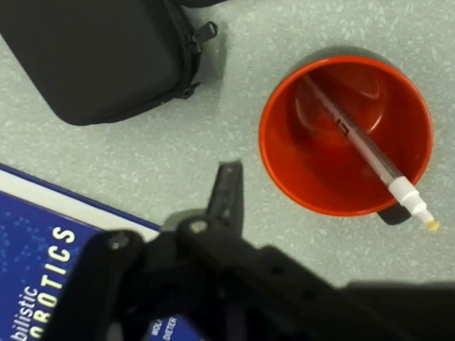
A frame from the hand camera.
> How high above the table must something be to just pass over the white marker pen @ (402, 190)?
10.1 cm
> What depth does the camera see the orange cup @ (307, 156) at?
29.4 cm
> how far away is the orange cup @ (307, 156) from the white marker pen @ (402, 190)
7.9 cm
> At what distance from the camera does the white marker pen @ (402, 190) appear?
22.9 cm
